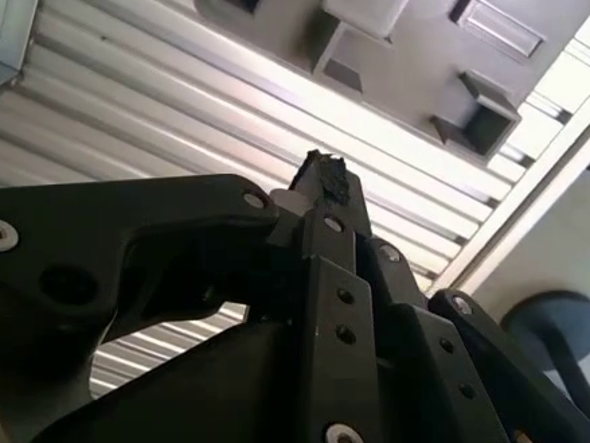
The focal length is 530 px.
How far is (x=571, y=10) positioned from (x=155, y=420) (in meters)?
0.342

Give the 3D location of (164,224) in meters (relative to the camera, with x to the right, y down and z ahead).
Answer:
(-0.022, 0.000, 0.089)

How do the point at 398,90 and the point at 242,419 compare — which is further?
the point at 398,90

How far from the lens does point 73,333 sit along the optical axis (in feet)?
0.216

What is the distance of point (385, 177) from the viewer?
0.388m

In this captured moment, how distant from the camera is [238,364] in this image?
77mm

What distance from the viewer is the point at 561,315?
149.6 centimetres

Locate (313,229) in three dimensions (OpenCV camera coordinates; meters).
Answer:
(0.004, 0.002, 0.112)

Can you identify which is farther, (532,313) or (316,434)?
(532,313)

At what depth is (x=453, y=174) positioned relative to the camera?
1.267 ft

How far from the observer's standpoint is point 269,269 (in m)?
0.110

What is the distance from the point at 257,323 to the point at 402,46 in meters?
0.281

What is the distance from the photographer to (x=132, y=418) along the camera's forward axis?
63 millimetres

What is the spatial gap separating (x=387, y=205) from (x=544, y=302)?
1267 mm

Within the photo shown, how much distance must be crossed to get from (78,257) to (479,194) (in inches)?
14.37

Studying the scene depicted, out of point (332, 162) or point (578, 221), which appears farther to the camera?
point (578, 221)

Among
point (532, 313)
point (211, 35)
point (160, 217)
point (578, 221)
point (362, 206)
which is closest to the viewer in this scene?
point (160, 217)

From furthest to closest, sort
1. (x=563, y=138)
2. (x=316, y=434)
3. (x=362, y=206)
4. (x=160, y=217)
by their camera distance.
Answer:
(x=563, y=138) → (x=362, y=206) → (x=160, y=217) → (x=316, y=434)

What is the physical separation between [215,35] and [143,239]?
277 millimetres

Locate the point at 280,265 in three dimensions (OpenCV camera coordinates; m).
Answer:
(-0.003, 0.009, 0.109)

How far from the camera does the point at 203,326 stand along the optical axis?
0.471 meters

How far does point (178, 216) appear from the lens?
9.2 centimetres

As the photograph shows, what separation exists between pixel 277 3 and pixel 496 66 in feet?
0.472
